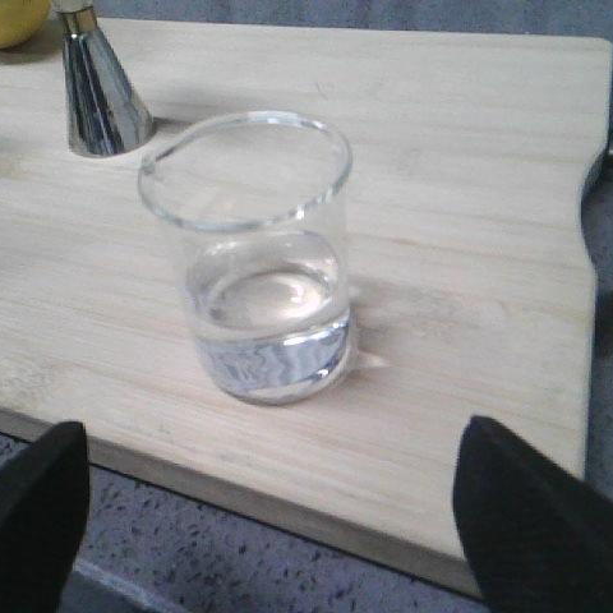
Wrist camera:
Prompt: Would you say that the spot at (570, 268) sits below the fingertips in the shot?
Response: No.

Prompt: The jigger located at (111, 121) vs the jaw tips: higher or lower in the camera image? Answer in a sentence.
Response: In the camera image, the jigger located at (111, 121) appears higher than the jaw tips.

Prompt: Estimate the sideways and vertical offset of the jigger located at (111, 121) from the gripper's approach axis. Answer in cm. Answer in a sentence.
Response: The in-plane displacement from the gripper axis to the jigger located at (111, 121) amounts to 7.1 centimetres to the left and 4.5 centimetres up.

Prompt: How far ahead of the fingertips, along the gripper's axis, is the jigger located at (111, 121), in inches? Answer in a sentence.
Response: Moving straight along its axis, the tool tip reaches the level of the jigger located at (111, 121) after 7.1 inches.

